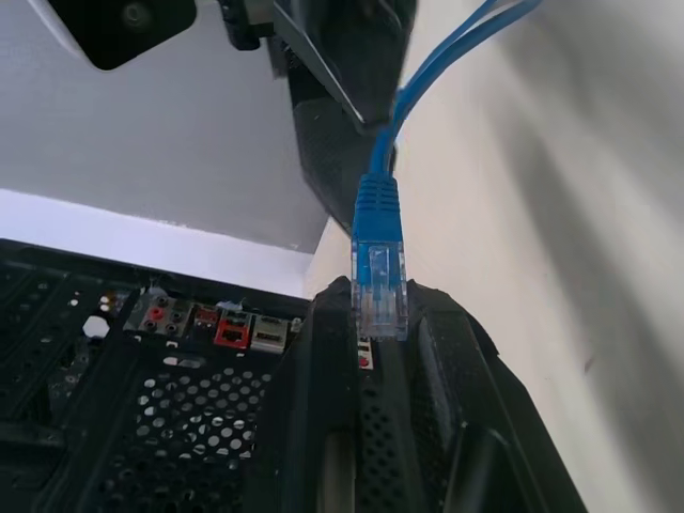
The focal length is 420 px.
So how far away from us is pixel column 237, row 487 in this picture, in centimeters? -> Roughly 18.0 cm
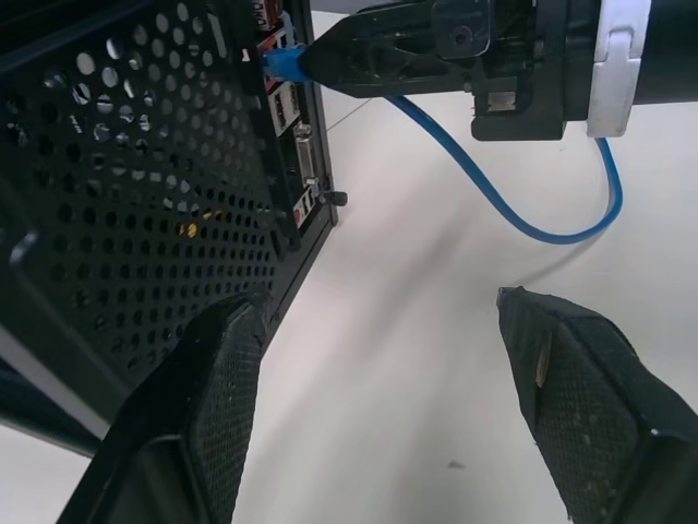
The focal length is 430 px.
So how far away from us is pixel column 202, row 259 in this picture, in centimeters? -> Roughly 16.3 cm
